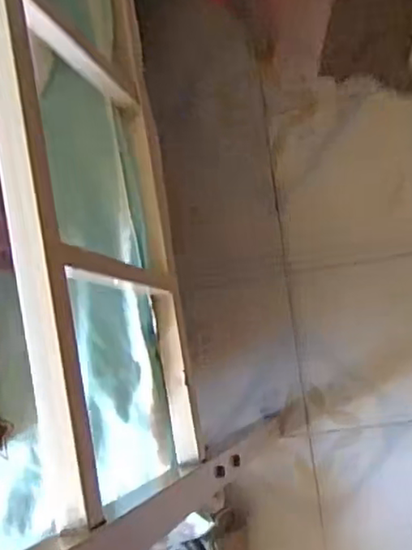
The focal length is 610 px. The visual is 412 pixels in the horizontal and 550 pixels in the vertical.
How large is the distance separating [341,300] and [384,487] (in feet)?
1.136

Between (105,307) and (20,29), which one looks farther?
(105,307)

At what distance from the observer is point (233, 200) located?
114.4 cm

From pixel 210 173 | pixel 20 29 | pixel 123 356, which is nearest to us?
pixel 20 29

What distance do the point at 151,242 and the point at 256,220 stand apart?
476 mm

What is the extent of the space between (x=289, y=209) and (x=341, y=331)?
0.242 m

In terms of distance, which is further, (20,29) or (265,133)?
(265,133)

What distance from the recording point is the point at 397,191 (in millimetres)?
1093

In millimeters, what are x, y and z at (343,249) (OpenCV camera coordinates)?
(254, -46, 1121)

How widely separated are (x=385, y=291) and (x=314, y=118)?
33.6 centimetres

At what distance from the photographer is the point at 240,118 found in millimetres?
1145

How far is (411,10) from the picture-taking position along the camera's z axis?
3.568ft

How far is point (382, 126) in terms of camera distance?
3.630ft

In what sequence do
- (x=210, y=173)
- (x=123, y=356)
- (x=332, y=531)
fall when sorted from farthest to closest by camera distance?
(x=210, y=173) → (x=332, y=531) → (x=123, y=356)

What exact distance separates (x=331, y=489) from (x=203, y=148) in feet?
2.131

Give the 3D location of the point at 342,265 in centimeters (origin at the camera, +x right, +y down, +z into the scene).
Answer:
(25.2, -1.7, 111.9)

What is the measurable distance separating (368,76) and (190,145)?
0.336m

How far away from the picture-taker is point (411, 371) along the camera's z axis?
40.88 inches

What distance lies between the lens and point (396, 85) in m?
1.095

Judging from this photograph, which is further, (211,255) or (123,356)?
(211,255)

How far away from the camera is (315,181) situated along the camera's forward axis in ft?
3.714

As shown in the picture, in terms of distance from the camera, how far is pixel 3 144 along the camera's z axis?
47.1 cm

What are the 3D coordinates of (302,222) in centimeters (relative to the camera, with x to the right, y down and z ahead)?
(17.9, -9.4, 113.7)
